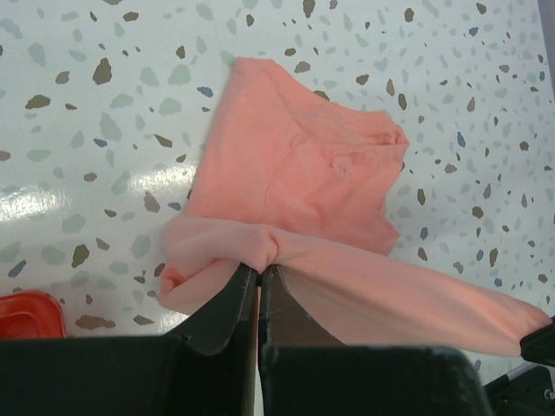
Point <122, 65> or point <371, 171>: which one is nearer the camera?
Point <122, 65>.

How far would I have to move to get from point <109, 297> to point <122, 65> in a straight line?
Approx. 208 mm.

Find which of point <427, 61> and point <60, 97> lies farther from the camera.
Point <427, 61>.

